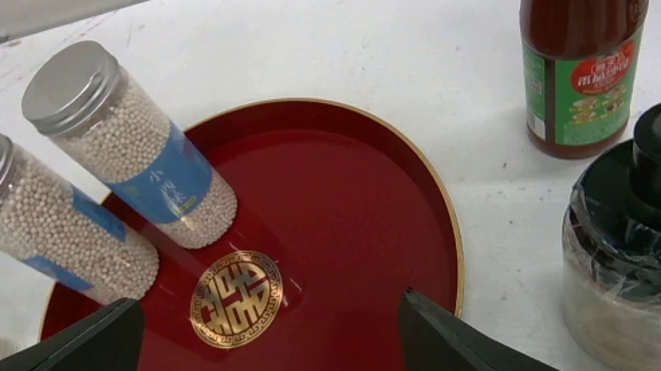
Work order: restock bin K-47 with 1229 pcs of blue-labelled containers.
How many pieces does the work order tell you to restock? The work order calls for 1229 pcs.
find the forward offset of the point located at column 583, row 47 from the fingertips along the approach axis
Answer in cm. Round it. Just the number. 13
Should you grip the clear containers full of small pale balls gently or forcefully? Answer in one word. Gently
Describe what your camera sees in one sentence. Two clear containers of small pale balls with blue labels rest on a round red tray with a gold emblem, while a brown bottle with a green and red label and a black-topped clear container stand to the right on a white surface.
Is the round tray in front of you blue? No, it's red.
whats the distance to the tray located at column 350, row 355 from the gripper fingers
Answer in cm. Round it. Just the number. 16
